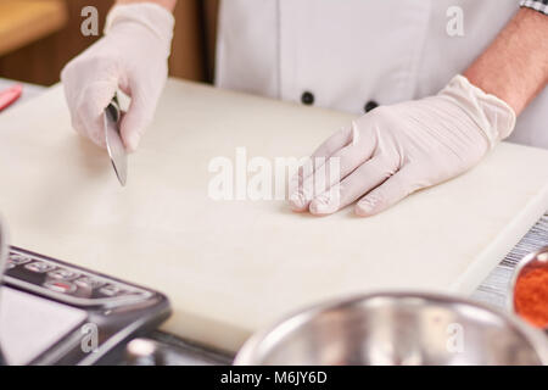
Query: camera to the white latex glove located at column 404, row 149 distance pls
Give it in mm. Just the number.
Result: 1007
